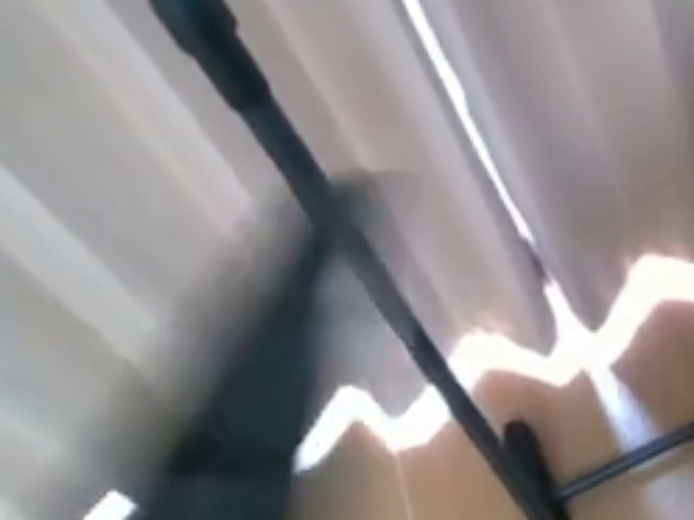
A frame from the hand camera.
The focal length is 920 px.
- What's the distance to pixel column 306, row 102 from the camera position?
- 80.6 cm.
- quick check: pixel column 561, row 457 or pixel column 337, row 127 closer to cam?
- Pixel column 337, row 127.
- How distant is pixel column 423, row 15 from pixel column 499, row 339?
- 47.0 cm.
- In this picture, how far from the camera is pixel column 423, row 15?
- 75.6 cm.
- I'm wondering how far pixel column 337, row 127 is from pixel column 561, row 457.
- 52.1 cm.
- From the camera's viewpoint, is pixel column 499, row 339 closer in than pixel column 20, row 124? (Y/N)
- N.
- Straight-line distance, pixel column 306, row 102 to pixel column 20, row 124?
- 22.5 cm.
